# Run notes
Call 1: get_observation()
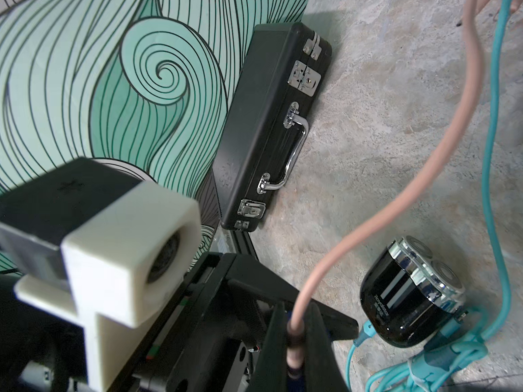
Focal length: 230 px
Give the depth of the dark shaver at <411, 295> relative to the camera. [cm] Around 15cm.
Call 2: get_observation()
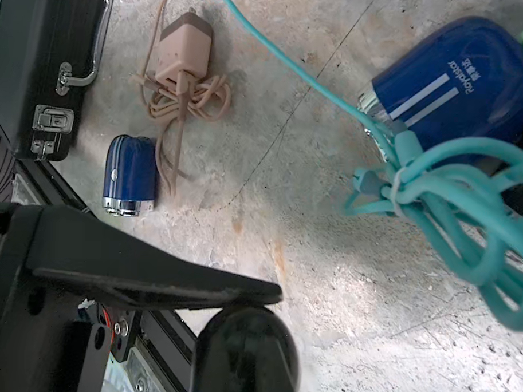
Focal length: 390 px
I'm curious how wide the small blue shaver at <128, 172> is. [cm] Around 5cm.
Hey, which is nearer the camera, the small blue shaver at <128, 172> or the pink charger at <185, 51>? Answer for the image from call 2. The pink charger.
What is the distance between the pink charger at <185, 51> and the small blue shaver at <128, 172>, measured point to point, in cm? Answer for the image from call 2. Around 12cm.
